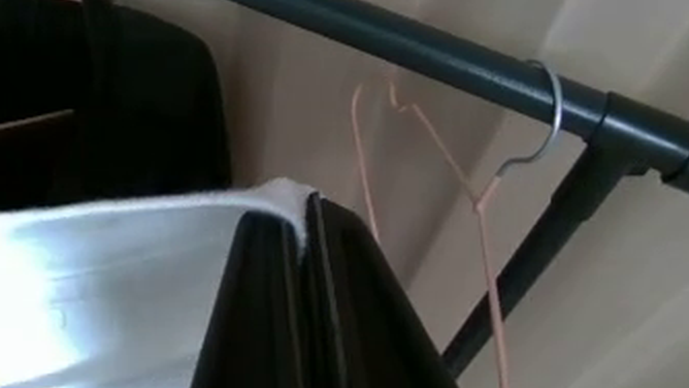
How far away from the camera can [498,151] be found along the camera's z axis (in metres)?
0.676

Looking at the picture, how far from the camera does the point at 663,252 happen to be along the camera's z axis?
28.97 inches

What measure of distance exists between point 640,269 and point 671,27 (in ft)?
0.899

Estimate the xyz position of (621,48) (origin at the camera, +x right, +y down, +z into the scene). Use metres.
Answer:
(0.230, -0.121, 0.612)

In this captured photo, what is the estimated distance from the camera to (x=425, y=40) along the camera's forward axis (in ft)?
1.121

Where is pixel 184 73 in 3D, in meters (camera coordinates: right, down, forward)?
(-0.144, -0.108, 0.594)

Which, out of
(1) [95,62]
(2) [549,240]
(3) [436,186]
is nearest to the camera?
(2) [549,240]

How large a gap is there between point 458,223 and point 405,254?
87 millimetres

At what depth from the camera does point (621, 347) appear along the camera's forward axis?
0.845 m

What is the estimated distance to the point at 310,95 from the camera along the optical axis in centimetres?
70.3

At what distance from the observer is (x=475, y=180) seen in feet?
2.326

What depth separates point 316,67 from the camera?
0.678 m

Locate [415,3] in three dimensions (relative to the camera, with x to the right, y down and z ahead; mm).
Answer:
(61, -171, 635)

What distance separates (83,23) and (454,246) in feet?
1.527

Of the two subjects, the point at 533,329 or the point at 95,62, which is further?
the point at 533,329

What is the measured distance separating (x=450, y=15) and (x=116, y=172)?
0.330 m

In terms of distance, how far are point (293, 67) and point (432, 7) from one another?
0.141 metres

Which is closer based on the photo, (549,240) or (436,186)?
(549,240)

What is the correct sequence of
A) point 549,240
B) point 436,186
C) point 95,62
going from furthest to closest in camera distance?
point 436,186 > point 95,62 > point 549,240

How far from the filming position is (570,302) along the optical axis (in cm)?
82.5

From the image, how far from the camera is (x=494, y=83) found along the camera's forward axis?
0.341m

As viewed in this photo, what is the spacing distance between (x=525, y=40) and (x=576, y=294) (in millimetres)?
341
